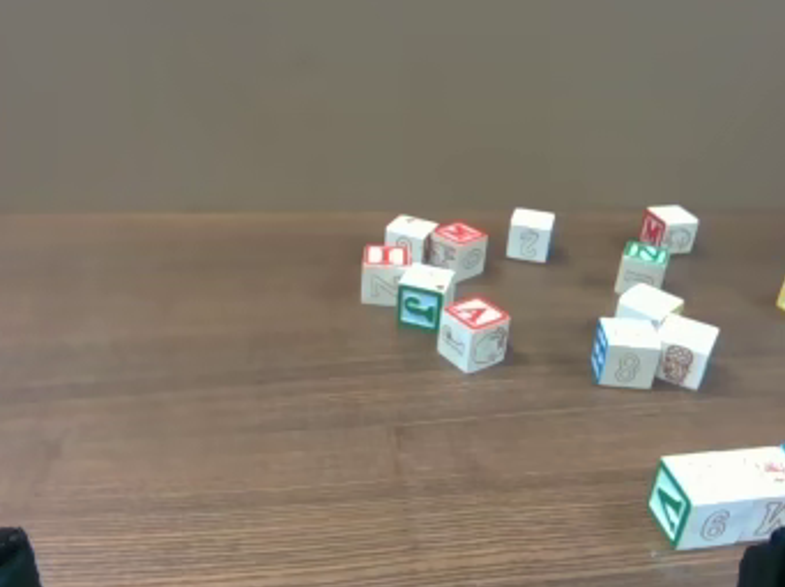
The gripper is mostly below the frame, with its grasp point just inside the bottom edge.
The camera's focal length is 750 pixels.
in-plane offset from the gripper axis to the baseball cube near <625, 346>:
right by 0.12 meters and down by 0.13 meters
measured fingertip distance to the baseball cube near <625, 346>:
0.34 meters
